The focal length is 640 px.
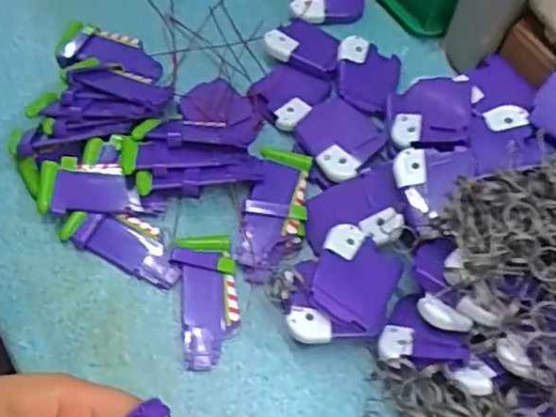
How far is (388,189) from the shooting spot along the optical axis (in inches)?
17.16

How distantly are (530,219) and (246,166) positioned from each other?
0.19 metres

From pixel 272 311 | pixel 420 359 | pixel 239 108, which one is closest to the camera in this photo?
pixel 420 359

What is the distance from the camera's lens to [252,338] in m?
0.42

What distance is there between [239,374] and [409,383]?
106 mm

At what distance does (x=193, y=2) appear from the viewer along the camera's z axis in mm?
580

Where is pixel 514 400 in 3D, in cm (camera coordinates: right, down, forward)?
(13.5, 11.0, 36.9)

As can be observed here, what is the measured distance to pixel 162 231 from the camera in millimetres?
454

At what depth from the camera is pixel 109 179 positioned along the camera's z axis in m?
0.45

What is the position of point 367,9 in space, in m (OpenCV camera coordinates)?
(0.077, -0.172, 0.554)

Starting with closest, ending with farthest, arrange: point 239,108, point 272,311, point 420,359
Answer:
point 420,359 → point 272,311 → point 239,108

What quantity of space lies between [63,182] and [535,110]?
1.095ft

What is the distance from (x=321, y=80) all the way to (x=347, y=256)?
6.47 inches

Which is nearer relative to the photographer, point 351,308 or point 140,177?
point 351,308

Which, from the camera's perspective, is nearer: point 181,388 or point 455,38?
point 181,388

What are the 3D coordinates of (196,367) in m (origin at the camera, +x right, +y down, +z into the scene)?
(-0.052, 0.103, 0.409)

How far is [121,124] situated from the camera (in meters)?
0.47

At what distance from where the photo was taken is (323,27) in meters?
0.54

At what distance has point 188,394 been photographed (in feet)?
1.32

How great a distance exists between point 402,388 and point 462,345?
0.04m

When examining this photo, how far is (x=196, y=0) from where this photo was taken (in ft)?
1.90

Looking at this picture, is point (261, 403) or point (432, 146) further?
point (432, 146)

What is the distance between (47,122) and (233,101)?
14.1 cm
